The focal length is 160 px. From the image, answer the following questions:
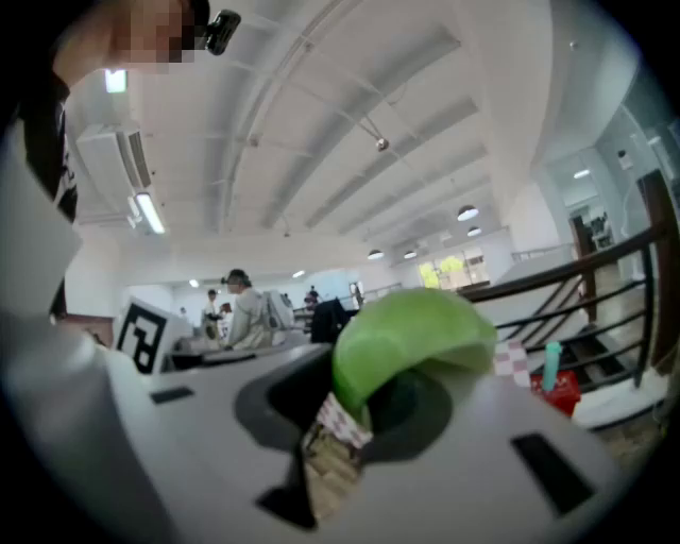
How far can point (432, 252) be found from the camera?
6999mm

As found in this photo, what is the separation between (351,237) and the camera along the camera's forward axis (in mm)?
6733

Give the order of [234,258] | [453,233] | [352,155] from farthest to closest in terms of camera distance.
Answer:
[453,233] → [234,258] → [352,155]

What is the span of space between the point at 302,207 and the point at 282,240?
4.133 ft

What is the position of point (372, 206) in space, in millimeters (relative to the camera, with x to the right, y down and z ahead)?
(1006, -2132, 5312)

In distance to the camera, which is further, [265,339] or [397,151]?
[397,151]

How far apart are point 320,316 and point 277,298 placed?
49.7 centimetres

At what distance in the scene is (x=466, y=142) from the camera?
268.9 cm

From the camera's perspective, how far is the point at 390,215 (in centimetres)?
583.4

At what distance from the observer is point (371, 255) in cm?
556.6

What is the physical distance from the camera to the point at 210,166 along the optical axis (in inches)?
78.68

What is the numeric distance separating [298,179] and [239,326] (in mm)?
3126

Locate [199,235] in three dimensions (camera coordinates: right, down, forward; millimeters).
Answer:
(-3943, -893, 3466)

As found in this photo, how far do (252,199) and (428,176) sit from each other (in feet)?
15.822

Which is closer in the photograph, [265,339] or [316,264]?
[265,339]

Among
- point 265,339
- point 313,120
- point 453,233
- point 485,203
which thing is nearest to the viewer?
point 265,339

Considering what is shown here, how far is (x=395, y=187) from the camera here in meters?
4.418

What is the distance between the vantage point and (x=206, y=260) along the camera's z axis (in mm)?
3504

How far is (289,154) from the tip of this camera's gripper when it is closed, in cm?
340.5

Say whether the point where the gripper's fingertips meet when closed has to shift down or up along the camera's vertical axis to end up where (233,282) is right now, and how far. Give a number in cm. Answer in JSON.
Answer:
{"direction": "down", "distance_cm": 9.6}

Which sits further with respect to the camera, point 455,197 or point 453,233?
point 453,233

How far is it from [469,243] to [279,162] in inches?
296.04

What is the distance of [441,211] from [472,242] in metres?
1.980

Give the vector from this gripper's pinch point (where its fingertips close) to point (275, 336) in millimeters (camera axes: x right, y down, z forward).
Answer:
(-650, 611, 1312)

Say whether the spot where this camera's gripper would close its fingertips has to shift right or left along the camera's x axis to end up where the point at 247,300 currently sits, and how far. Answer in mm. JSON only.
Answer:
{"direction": "left", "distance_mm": 951}

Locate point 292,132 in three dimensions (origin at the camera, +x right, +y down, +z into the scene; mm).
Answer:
(-836, -2241, 2111)

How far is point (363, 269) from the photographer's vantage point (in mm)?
6667
